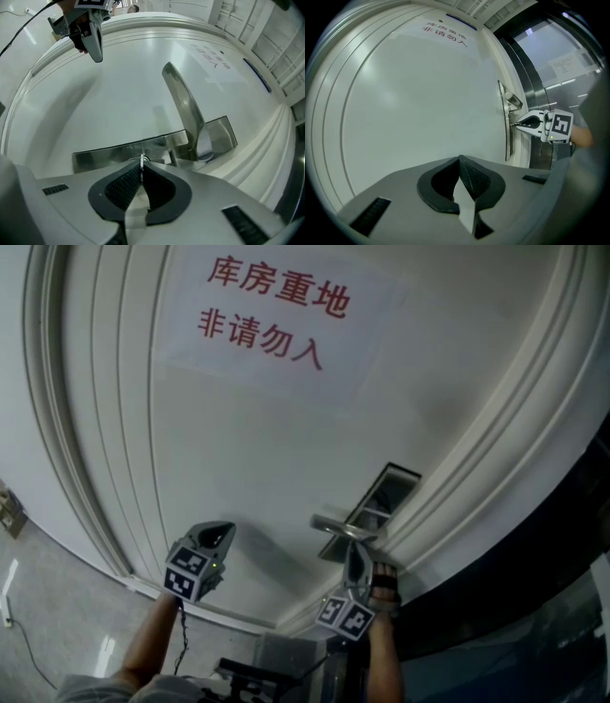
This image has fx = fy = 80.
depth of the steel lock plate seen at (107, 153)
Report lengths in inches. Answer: 4.9 inches
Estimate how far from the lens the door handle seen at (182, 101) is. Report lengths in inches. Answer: 3.7 inches
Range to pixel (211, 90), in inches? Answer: 7.4 inches
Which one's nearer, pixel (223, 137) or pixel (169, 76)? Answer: Pixel (169, 76)
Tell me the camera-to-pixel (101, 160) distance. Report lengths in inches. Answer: 4.7 inches
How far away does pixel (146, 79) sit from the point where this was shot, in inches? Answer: 7.5 inches
